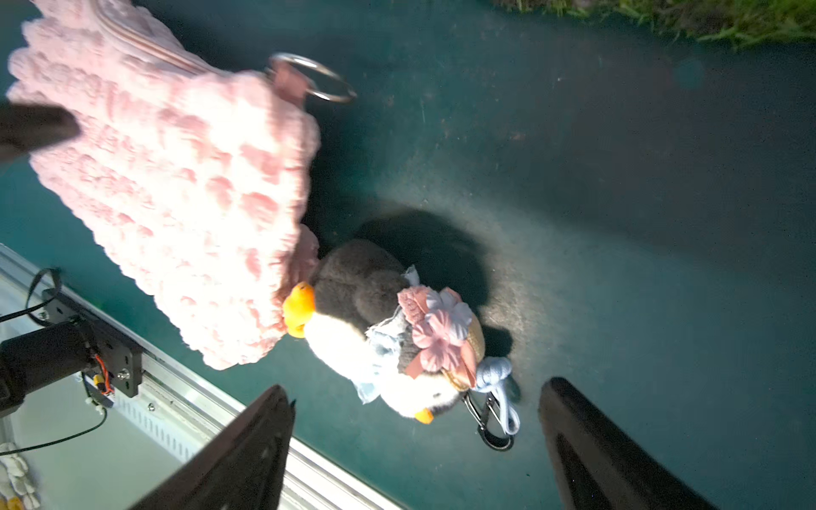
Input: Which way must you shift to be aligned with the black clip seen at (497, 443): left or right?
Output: right
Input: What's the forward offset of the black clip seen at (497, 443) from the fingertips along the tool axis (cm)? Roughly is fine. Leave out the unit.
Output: 6
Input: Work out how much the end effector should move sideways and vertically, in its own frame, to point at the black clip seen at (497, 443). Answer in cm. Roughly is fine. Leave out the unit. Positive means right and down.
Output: (6, 12)
